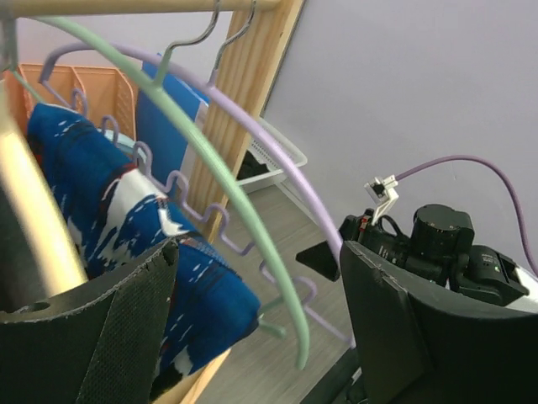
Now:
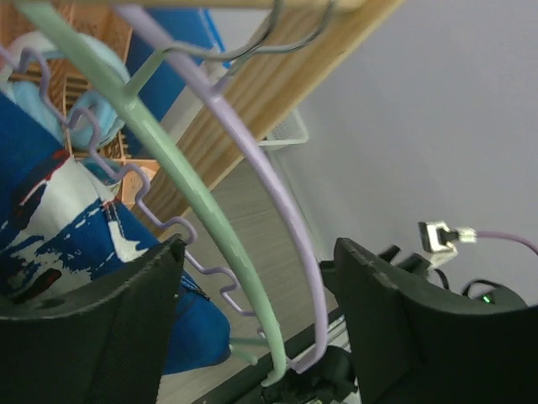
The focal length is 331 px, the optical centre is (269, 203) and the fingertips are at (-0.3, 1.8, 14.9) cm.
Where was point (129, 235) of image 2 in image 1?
[174, 219]
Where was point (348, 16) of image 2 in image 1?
[274, 10]
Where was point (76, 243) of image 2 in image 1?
[136, 223]
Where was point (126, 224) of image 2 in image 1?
[173, 213]
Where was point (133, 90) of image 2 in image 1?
[158, 82]
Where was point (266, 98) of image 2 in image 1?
[246, 90]
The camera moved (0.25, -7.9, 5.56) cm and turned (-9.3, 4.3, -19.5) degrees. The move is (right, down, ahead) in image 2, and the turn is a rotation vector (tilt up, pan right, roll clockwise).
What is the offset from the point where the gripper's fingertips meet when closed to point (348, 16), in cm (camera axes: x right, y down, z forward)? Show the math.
Match in image 1: (274, 10)
Lens distortion: small
Corrected for the turn = (274, 10) rotated by (9.3, -4.3, 19.5) degrees = (330, -57)
Parallax in y = -57 - 16 = -73 px
Pixels from centre = -57 - 203 = -260 px
Depth = (focal length · move down - pixels from centre · move ahead) / parallax = (331 · (-7.9) - (-260) · 5.56) / (-73) = (-2614.9 - (-1445.6)) / (-73) = -1169.3 / (-73) = 16.0 cm
Right of the camera = (x - centre x) · depth / focal length = (348 - 269) · 16.0 / 331 = 3.8 cm
Down from the camera = (y - centre y) · depth / focal length = (16 - 203) · 16.0 / 331 = -9.0 cm
Offset = (right, down, depth) - fingertips = (3.8, -9.0, 16.0) - (-0.3, 1.8, 14.9) = (4.1, -10.8, 1.1) cm
Is that point where the fingertips would close? no
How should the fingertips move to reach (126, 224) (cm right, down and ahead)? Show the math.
Match in image 1: (173, 213)
Lens distortion: small
Corrected for the turn = (173, 213) rotated by (9.3, -4.3, 19.5) degrees = (156, 121)
Parallax in y = 121 - 224 = -103 px
Pixels from centre = 121 - 203 = -82 px
Depth = (focal length · move down - pixels from centre · move ahead) / parallax = (331 · (-7.9) - (-82) · 5.56) / (-103) = (-2614.9 - (-455.92)) / (-103) = -2158.98 / (-103) = 21.0 cm
Right of the camera = (x - centre x) · depth / focal length = (126 - 269) · 21.0 / 331 = -9.1 cm
Down from the camera = (y - centre y) · depth / focal length = (224 - 203) · 21.0 / 331 = 1.3 cm
Offset = (right, down, depth) - fingertips = (-9.1, 1.3, 21.0) - (-0.3, 1.8, 14.9) = (-8.8, -0.5, 6.1) cm
Is that point where the fingertips would close? no
